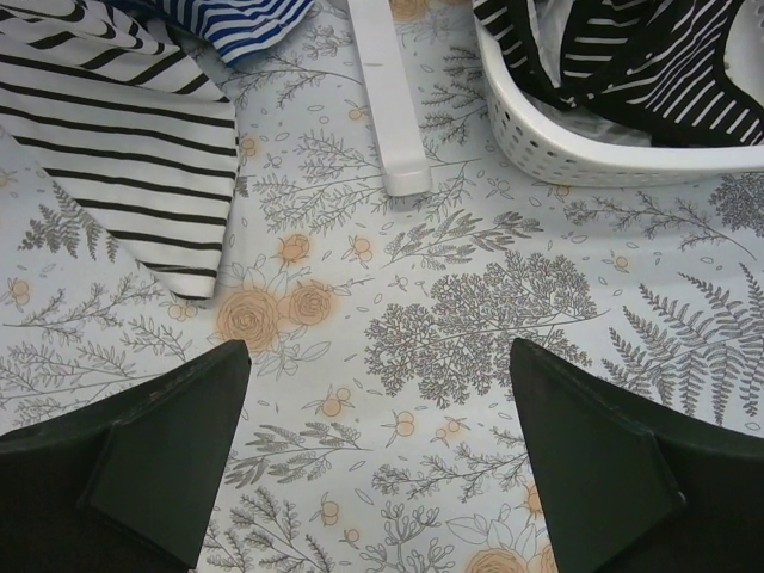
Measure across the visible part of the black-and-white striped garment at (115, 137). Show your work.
True size ~ 12.4 cm
Endpoints: (65, 189), (193, 60)
Apparent size = sqrt((193 - 65)**2 + (189 - 60)**2) = 182 px
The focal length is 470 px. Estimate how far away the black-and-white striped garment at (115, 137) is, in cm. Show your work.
Depth = focal length * true size / apparent size = 470 * 12.4 / 182 = 32.0 cm
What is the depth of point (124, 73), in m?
0.319
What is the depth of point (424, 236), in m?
0.315
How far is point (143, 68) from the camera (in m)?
0.316
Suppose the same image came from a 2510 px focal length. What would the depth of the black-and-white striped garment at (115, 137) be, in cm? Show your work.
Depth = focal length * true size / apparent size = 2510 * 12.4 / 182 = 171.0 cm
